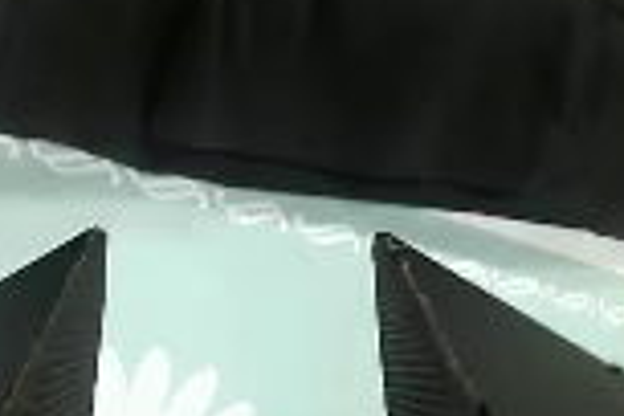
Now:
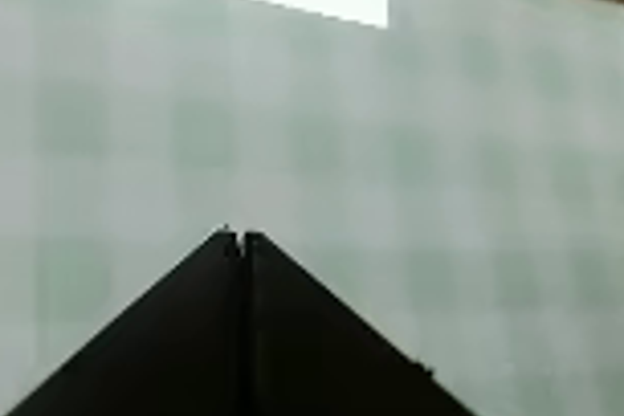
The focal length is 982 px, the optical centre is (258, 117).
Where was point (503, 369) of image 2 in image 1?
out of view
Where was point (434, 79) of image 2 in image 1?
out of view
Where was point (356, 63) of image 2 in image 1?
out of view
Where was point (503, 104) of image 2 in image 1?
out of view
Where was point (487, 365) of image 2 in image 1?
out of view
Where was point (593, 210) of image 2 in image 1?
out of view
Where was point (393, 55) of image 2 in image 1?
out of view
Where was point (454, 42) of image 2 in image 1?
out of view
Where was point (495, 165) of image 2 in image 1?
out of view
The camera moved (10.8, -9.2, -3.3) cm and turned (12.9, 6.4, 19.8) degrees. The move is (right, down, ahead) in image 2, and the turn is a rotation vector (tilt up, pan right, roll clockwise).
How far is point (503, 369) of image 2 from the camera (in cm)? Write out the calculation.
In image 1: out of view, so can't triangulate
Depth by eye ≈ 58.8 cm
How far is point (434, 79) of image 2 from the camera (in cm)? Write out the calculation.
In image 1: out of view, so can't triangulate
Depth by eye ≈ 64.4 cm
